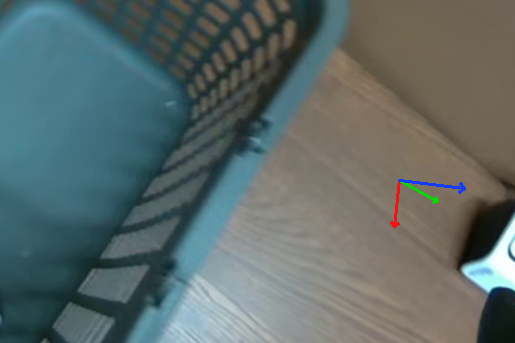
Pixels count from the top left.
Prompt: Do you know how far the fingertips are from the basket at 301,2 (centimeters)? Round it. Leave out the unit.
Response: 31

